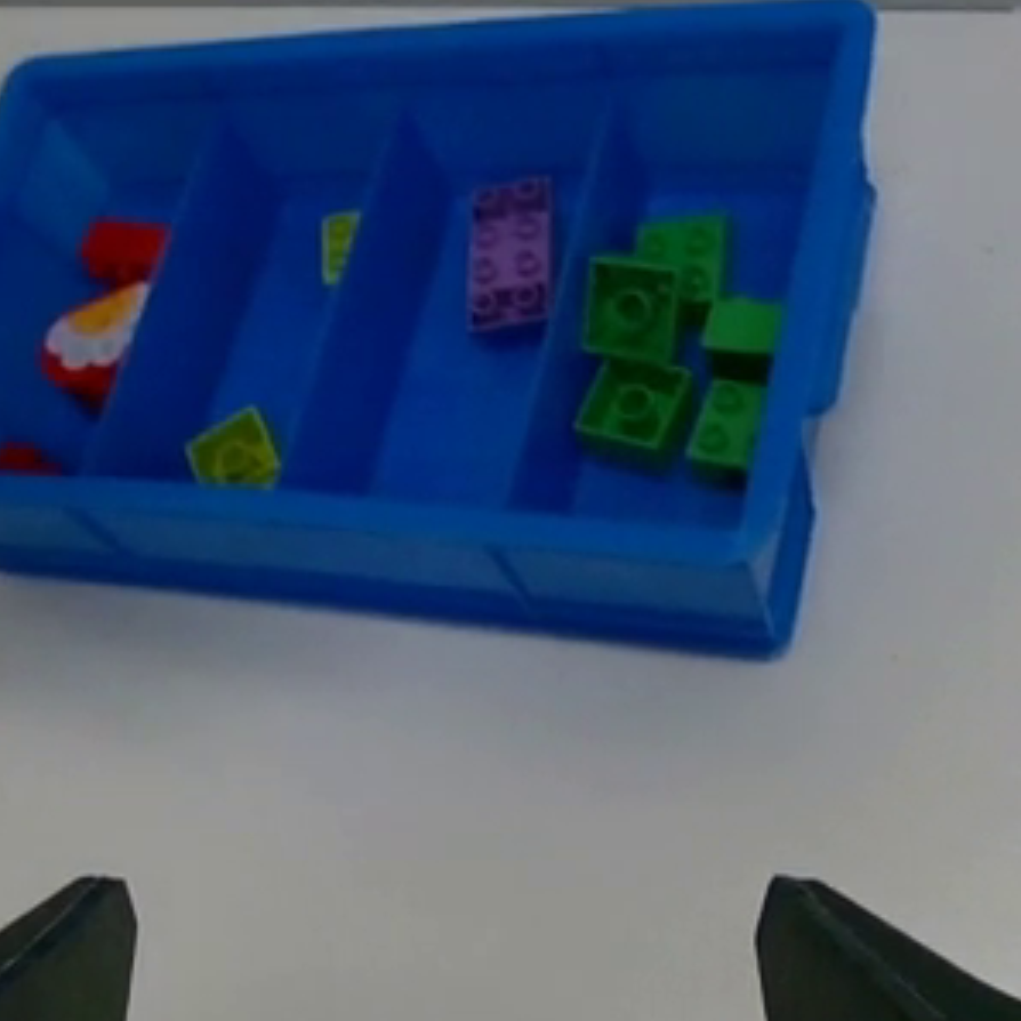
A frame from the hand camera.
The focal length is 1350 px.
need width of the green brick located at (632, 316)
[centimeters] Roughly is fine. 3 centimeters or so.
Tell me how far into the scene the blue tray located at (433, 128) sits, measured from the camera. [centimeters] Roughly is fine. The blue tray located at (433, 128) sits about 51 centimeters away.
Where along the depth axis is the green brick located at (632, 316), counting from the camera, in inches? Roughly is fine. The camera is 18 inches from the green brick located at (632, 316).
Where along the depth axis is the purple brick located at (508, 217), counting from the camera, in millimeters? Approximately 510 millimeters.
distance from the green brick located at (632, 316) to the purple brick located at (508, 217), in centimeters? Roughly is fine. About 8 centimeters.
